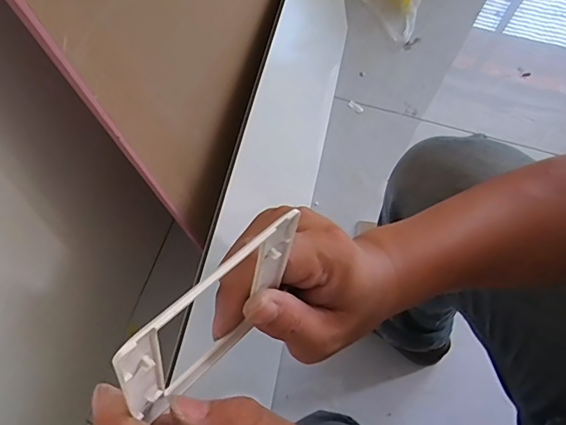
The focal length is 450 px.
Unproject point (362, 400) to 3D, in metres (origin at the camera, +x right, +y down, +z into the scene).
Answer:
(0.134, 0.318, 0.780)

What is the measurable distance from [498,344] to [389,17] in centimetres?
78.8

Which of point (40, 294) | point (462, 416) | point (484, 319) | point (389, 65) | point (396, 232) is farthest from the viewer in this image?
point (389, 65)

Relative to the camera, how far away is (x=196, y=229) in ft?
1.962

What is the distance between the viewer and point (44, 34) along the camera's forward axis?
0.301m

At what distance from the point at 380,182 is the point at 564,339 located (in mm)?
534

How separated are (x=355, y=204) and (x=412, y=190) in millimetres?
497

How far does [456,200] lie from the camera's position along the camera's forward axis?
34.3 cm

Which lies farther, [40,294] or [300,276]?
[40,294]

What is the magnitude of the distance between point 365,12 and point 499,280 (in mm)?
829

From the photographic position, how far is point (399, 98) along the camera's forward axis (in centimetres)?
97.5

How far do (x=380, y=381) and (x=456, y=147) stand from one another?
0.508m

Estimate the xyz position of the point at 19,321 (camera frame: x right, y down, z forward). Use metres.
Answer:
(-0.305, 0.125, 0.517)

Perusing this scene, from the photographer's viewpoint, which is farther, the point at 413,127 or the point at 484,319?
the point at 413,127

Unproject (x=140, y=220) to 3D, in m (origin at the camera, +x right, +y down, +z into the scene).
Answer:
(-0.264, 0.013, 0.827)

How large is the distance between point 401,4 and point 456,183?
751mm

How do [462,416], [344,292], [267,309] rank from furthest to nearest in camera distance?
1. [462,416]
2. [344,292]
3. [267,309]

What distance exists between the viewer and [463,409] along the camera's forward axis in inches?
30.70

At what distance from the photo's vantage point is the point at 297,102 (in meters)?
0.957

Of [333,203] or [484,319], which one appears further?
[333,203]

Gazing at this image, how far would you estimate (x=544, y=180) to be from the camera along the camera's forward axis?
0.331 meters

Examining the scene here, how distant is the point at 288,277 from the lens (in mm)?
223

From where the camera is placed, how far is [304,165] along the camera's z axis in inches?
37.31
